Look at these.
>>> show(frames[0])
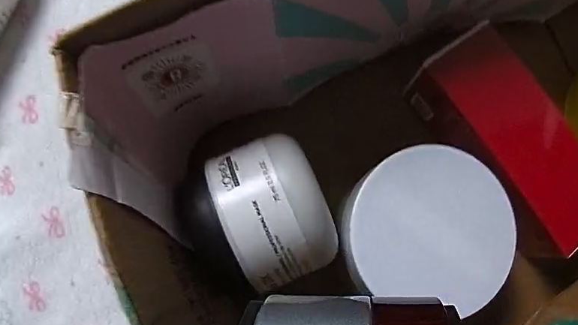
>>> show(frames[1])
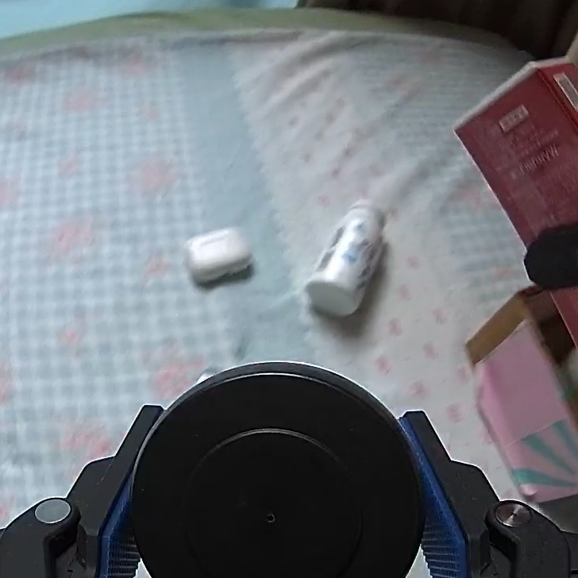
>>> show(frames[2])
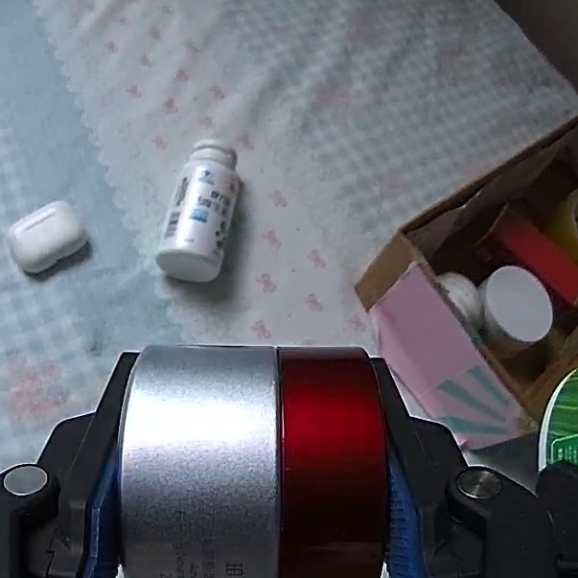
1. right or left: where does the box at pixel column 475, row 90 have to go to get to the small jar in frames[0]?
Left.
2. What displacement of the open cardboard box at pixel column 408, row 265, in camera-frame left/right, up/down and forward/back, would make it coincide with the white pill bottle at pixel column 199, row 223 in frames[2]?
Left by 14.4 centimeters, up by 2.8 centimeters and forward by 3.3 centimeters.
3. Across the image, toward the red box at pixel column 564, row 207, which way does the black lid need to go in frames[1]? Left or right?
Right.
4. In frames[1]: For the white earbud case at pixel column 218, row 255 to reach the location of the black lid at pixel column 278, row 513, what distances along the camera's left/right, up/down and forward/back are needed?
Right by 5.8 centimeters, down by 7.0 centimeters and back by 35.8 centimeters.
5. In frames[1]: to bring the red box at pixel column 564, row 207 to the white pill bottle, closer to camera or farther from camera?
Farther.
